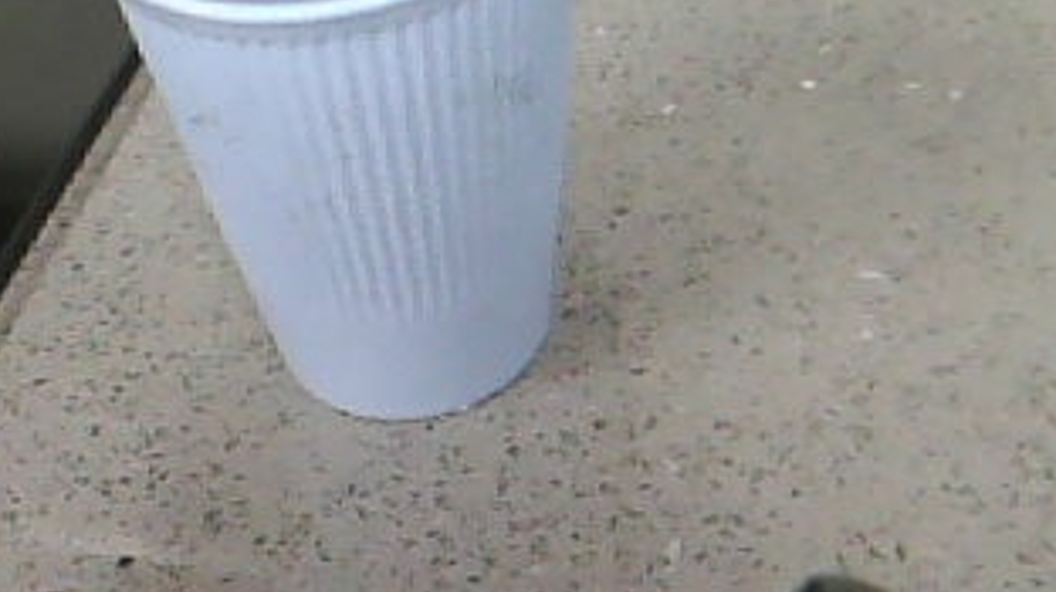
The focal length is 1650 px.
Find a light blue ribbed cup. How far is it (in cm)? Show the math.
Position in the image: (363, 126)
Edge pixels: (148, 65), (570, 91)
Size in the image = √((570 − 148)² + (91 − 65)²) = 423 px
Real size ≈ 7.2 cm
Depth = focal length × real size ÷ size in the image = 1650 × 7.2 ÷ 423 = 28.1 cm
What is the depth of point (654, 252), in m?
0.343
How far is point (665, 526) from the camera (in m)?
0.293
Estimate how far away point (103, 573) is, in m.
0.308
